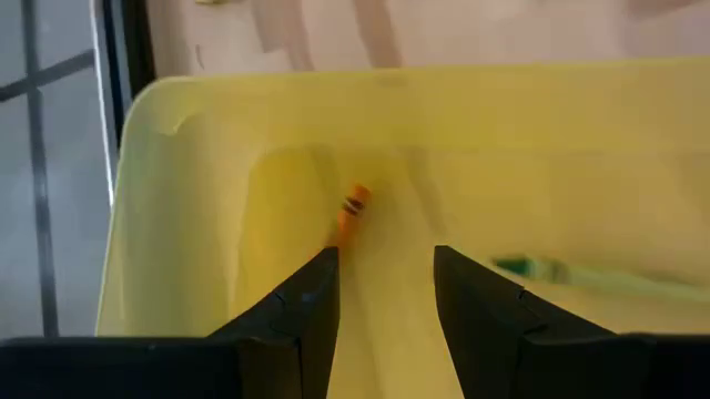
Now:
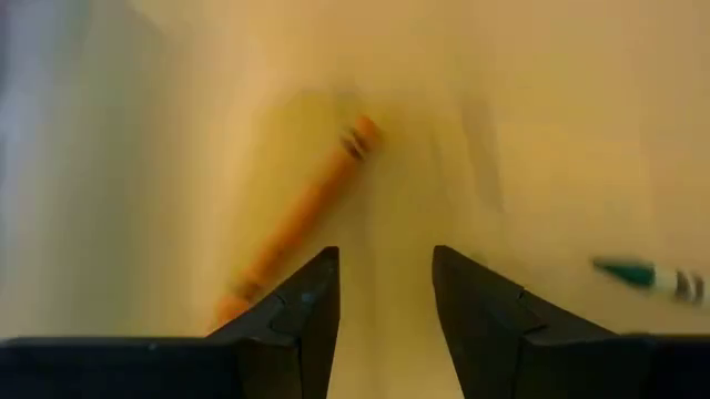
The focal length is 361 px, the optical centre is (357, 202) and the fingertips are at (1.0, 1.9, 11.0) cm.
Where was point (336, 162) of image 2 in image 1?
[343, 222]
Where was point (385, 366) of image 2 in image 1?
[381, 364]
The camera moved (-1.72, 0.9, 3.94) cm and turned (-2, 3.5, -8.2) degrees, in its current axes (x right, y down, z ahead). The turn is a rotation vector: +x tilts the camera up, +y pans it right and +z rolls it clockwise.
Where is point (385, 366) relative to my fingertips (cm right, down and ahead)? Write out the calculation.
Match in image 1: (381, 364)
Lens distortion: small
Corrected for the turn = (381, 364) rotated by (2, -3.5, 8.2) degrees = (337, 349)
Parallax in x = 337 − 385 = -48 px
Pixels from centre = 337 − 357 = -20 px
Depth = (focal length × move right − pixels from centre × move ahead) / parallax = (361 × (-1.72) − (-20) × 3.94) / (-48) = (-620.92 − (-78.8)) / (-48) = -542.12 / (-48) = 11.3 cm
Right of the camera = (x − centre x) × depth / focal length = (385 − 357) × 11.3 / 361 = 0.9 cm
Down from the camera = (y − centre y) × depth / focal length = (366 − 202) × 11.3 / 361 = 5.1 cm
From the fingertips = (right, down, depth) − fingertips = (0.9, 5.1, 11.3) − (1.0, 1.9, 11.0) = (-0.1, 3.2, 0.3) cm
Between the fingers? no
